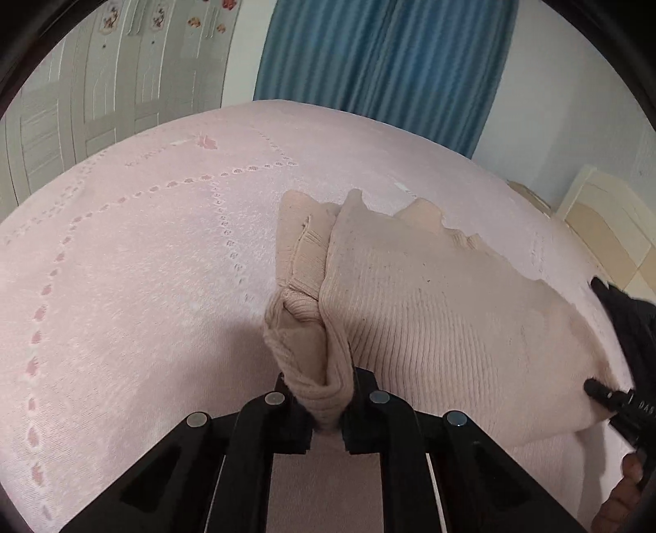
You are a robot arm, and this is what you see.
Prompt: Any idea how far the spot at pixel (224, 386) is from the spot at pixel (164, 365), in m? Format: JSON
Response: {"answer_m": 0.041}

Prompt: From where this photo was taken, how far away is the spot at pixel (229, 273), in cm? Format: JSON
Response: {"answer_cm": 19.0}

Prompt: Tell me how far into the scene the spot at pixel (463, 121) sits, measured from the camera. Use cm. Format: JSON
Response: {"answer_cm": 152.9}

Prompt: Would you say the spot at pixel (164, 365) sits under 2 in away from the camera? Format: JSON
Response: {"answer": false}

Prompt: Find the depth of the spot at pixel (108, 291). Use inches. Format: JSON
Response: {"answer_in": 5.8}

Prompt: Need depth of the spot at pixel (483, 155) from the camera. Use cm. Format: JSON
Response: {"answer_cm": 169.5}

